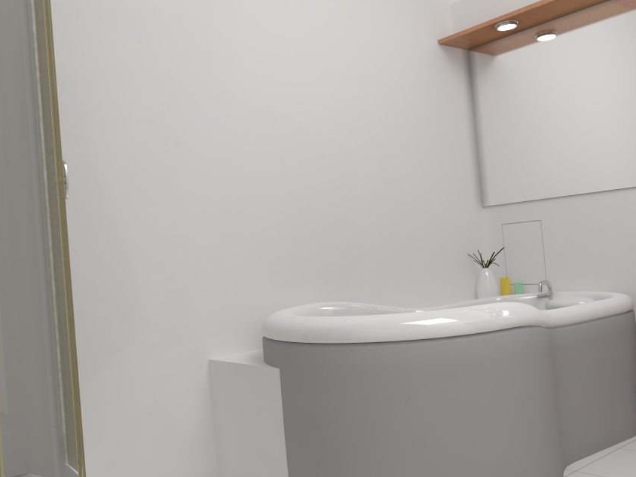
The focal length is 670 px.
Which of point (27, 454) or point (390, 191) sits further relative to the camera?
point (390, 191)

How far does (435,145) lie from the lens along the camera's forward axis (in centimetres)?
354

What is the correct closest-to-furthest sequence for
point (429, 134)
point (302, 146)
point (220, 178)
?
1. point (220, 178)
2. point (302, 146)
3. point (429, 134)

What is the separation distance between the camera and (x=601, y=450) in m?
2.64

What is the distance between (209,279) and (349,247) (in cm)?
76

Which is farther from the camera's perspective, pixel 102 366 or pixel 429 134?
pixel 429 134

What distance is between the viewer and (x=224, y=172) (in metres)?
2.67

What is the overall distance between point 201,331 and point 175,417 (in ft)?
1.08

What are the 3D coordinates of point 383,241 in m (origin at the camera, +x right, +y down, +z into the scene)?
(0.32, 0.01, 3.23)

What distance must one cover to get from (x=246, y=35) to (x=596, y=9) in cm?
170

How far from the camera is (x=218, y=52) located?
106 inches

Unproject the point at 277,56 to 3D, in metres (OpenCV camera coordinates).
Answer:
(-0.17, -0.79, 2.89)

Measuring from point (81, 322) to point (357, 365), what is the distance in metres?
0.96

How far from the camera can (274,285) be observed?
110 inches

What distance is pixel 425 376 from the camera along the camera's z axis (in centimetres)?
197

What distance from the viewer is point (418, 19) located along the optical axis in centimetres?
352

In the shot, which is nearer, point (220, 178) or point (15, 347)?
point (15, 347)

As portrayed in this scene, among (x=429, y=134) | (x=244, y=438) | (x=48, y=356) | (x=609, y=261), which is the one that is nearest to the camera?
(x=48, y=356)

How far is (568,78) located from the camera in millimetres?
3347

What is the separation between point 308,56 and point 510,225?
1.47 metres

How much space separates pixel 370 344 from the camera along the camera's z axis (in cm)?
200

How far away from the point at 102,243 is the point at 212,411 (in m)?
0.77

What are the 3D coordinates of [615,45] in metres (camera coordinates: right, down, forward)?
(1.39, -0.90, 3.17)
